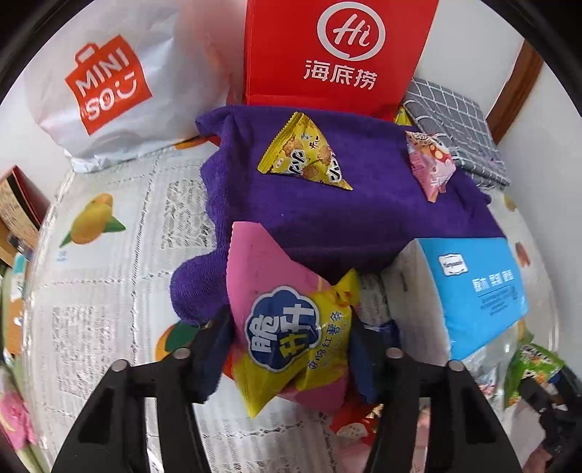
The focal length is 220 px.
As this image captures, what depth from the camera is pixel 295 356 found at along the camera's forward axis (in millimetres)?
91

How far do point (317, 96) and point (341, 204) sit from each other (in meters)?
0.156

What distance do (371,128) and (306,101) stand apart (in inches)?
3.81

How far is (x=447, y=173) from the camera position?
0.208 meters

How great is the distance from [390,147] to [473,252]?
20.6 cm

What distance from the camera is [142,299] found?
0.456 ft

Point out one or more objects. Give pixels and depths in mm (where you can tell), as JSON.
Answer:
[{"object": "white MINISO bag", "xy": [106, 80]}, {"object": "yellow snack bag", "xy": [306, 156], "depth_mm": 183}, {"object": "purple towel", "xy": [327, 204], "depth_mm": 199}, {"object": "red paper bag", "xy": [338, 55]}, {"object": "pink snack bag", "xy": [431, 169], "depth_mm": 215}]

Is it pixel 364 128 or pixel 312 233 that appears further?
pixel 364 128

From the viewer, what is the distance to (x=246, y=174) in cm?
20.1

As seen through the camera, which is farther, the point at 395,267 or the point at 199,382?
the point at 395,267

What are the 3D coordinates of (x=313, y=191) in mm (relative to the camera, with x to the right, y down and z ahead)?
(24, -58, 205)

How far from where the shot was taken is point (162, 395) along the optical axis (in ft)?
0.168

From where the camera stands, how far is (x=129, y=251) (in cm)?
15.5

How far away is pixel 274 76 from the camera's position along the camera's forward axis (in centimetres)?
20.0

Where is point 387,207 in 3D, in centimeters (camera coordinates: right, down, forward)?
(10.3, -4.7, 21.1)

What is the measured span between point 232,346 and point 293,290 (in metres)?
0.040

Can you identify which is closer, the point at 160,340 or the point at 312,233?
the point at 160,340

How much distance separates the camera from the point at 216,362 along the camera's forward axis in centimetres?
7.8
